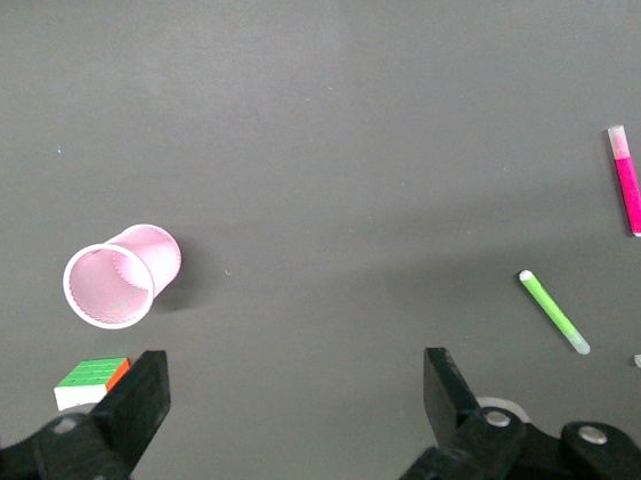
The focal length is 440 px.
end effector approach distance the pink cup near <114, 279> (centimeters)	33.7
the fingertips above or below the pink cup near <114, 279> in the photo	below
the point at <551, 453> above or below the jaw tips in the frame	below
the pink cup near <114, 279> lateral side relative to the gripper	left
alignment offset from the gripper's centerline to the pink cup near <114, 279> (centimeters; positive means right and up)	(-23.2, -4.6)
